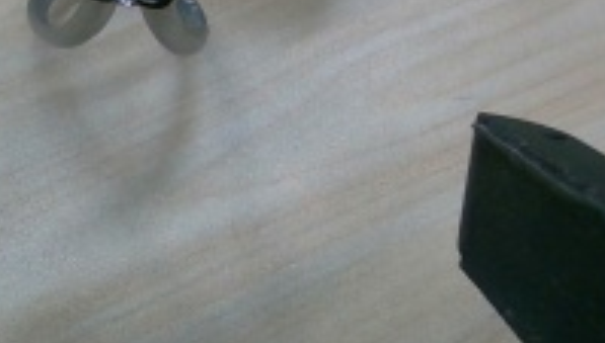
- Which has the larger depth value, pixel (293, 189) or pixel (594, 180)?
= pixel (293, 189)
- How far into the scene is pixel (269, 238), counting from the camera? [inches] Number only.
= 5.5
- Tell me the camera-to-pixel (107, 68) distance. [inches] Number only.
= 5.9
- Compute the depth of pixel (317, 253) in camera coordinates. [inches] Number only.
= 5.6
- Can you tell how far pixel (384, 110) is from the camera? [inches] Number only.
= 6.3
